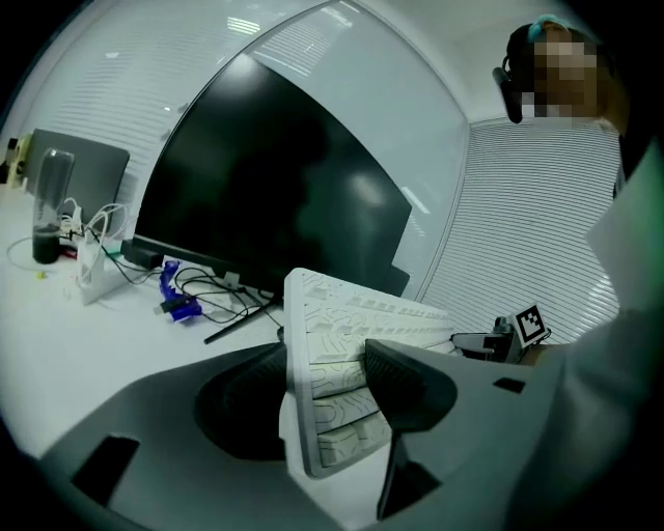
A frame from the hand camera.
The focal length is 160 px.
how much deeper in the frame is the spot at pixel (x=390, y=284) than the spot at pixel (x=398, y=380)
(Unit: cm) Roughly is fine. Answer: 58
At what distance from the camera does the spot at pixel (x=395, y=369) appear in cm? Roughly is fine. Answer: 7
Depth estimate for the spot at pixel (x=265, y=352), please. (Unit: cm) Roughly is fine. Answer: 7
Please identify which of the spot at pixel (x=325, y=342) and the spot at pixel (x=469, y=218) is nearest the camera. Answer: spot at pixel (x=325, y=342)
